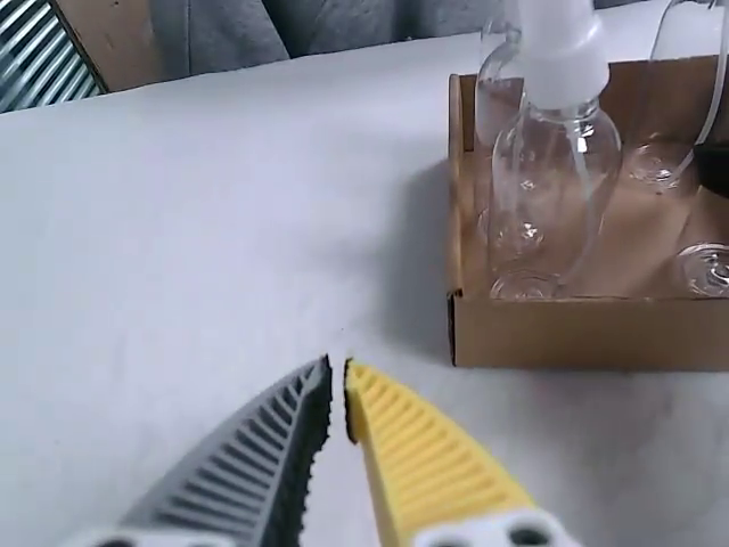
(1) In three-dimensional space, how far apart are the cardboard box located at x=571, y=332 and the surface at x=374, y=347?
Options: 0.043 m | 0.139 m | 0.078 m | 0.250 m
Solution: 0.078 m
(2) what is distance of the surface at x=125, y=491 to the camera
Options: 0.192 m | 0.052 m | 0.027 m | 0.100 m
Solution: 0.192 m
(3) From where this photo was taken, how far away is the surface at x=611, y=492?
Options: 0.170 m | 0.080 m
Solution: 0.170 m
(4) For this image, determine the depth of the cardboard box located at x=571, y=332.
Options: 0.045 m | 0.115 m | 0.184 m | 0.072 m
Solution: 0.184 m
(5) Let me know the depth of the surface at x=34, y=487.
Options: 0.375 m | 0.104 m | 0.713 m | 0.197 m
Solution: 0.197 m
